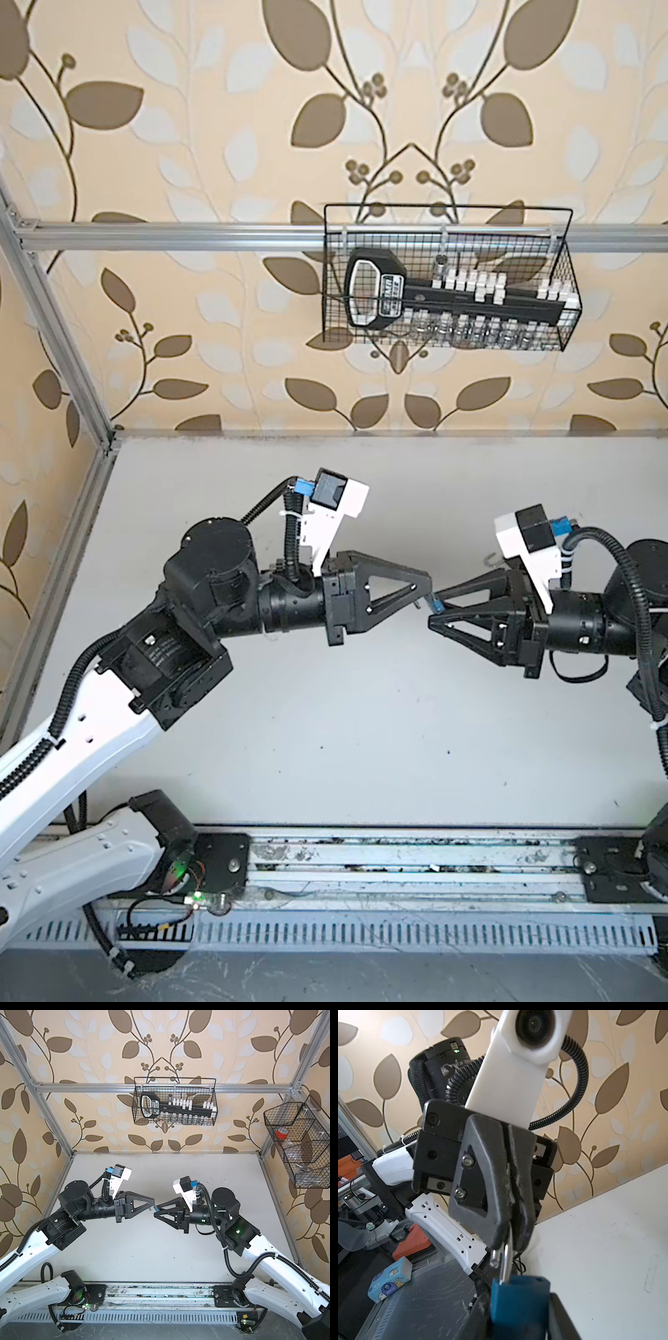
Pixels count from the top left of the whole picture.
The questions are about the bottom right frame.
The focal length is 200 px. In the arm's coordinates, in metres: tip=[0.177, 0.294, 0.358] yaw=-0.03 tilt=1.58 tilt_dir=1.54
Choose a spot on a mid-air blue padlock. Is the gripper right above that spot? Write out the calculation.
Mid-air blue padlock: at (518, 1311)
Where the gripper would land: (516, 1304)
Offset right in the picture ~ 0.005 m
Offset up in the picture ~ -0.010 m
Picture right, in the arm's axes = (cos(yaw), sin(yaw)) = (cos(-0.03), sin(-0.03)) = (1.000, -0.030)
Picture up, in the arm's axes = (-sin(yaw), cos(yaw)) = (0.030, 1.000)
Move = offset right * picture right + offset up * picture up = 0.005 * (1.000, -0.030) + (-0.010) * (0.030, 1.000) = (0.005, -0.010) m
Target = tip + move = (0.177, 0.294) + (0.005, -0.010) = (0.182, 0.284) m
Length of the move = sqrt(0.005**2 + (-0.010)**2) = 0.011 m
Lined up (within 0.02 m)? 0.011 < 0.02, so yes
